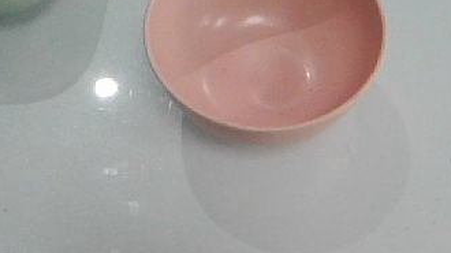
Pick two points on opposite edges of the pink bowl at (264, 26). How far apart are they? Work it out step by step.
Physical size ≈ 13.5 cm
Edges: (145, 34), (383, 34)
Apparent size = 383 - 145 = 238 px
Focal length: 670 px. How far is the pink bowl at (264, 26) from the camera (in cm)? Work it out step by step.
Distance = focal length * physical size / apparent size = 670 * 13.5 / 238 = 38.0 cm
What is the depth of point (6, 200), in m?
0.39
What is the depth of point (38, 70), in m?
0.43
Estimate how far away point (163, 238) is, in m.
0.38
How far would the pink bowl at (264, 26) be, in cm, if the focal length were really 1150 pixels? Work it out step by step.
Distance = focal length * physical size / apparent size = 1150 * 13.5 / 238 = 65.2 cm
